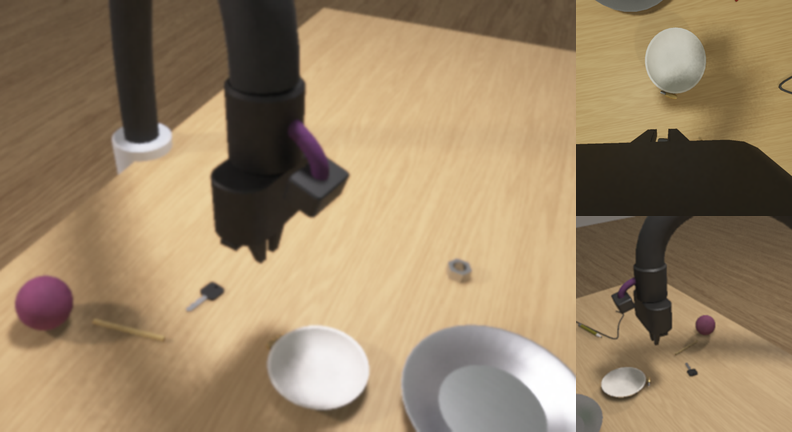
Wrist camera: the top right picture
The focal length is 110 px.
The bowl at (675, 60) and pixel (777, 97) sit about 21.2 centimeters from each other.
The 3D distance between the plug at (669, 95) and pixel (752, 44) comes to 16.9 centimeters.
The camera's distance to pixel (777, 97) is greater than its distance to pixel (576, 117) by 3.8 centimeters.
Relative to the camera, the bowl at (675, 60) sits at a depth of 18.5 centimeters.
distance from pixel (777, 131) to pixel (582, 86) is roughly 40.6 centimeters
